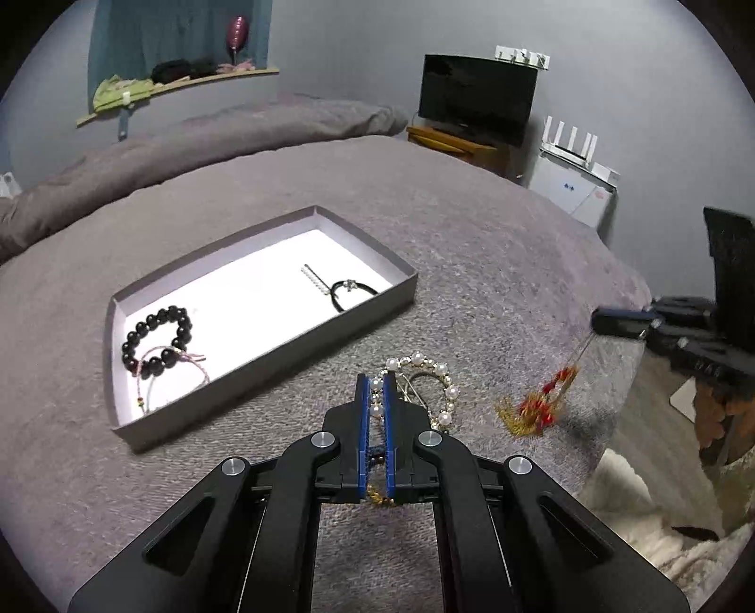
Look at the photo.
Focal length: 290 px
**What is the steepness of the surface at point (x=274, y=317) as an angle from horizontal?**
About 1 deg.

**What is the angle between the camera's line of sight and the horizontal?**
About 43 deg.

